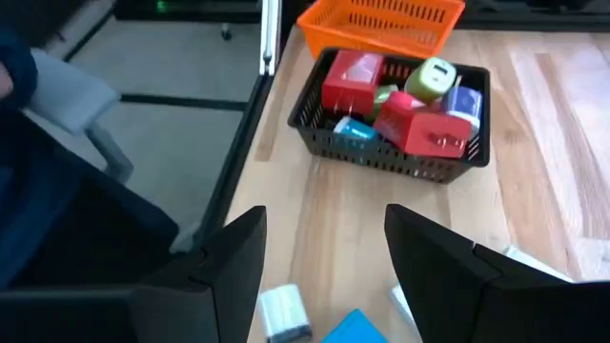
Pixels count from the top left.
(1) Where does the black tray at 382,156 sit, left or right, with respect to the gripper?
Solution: Should be right.
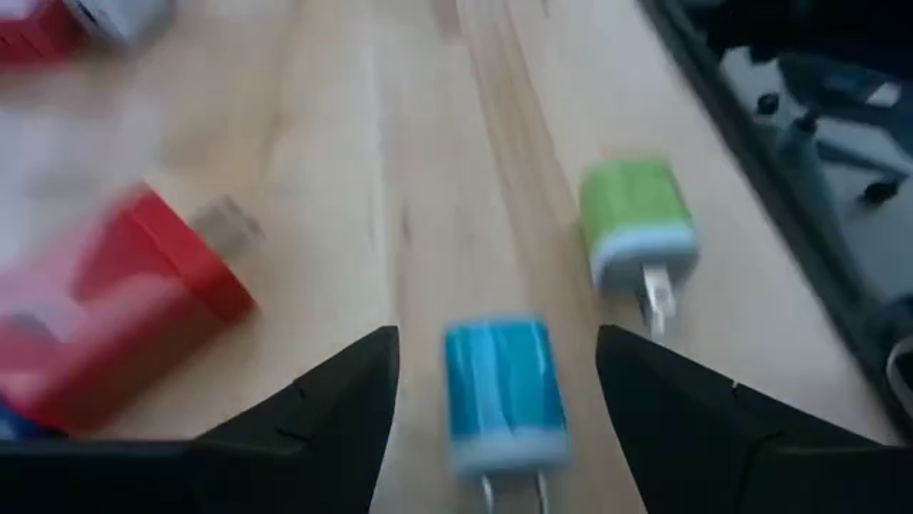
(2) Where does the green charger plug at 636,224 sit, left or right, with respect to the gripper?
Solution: Should be right.
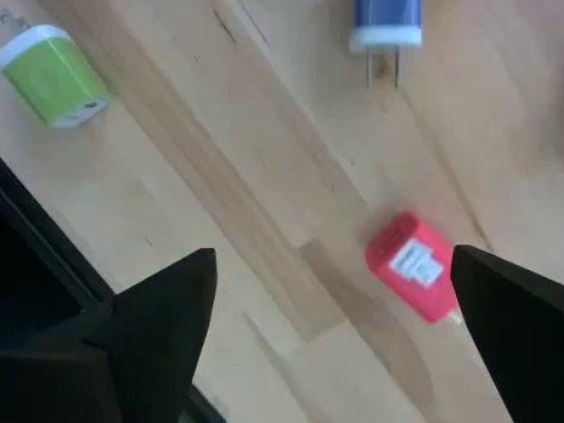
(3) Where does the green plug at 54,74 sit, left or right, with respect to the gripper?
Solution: Should be left.
